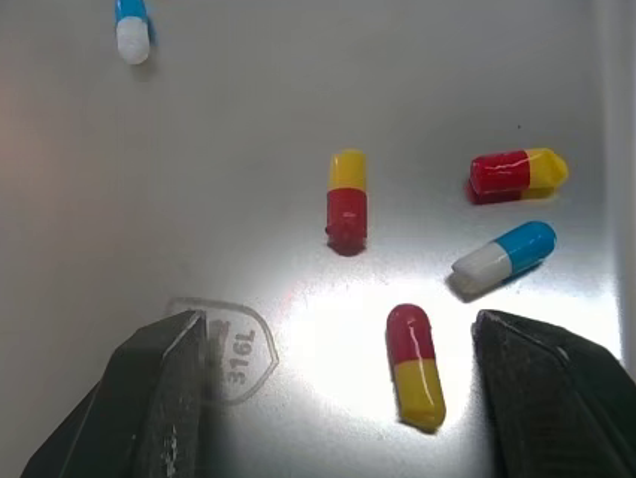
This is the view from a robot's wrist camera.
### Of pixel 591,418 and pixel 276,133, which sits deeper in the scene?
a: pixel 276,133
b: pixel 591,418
a

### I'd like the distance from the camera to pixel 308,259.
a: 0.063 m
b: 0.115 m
b

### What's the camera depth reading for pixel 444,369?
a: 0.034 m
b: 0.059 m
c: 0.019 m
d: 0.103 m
d

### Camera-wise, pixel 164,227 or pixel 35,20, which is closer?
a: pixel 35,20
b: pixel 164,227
b

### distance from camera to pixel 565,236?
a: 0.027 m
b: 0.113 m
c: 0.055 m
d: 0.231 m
b

